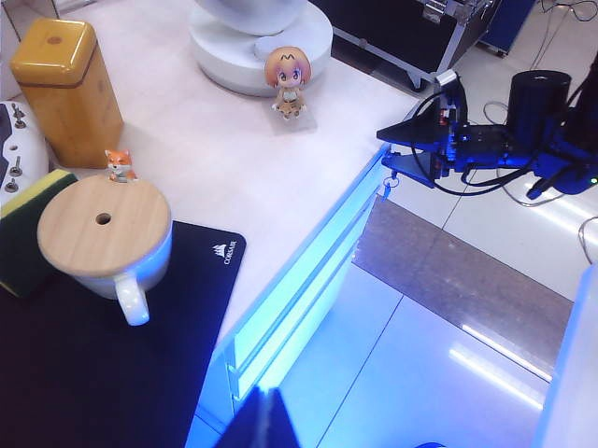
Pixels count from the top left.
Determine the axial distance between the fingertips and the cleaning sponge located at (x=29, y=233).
The cleaning sponge located at (x=29, y=233): 25.6 centimetres.
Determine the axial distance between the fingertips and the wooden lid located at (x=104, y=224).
The wooden lid located at (x=104, y=224): 25.3 centimetres.
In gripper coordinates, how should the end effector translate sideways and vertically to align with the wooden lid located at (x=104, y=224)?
You'd move 16.6 centimetres left and 9.7 centimetres down.
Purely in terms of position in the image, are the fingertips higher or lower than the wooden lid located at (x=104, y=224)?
The fingertips are lower in the image.
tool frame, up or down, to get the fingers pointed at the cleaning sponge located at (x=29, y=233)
It's down.
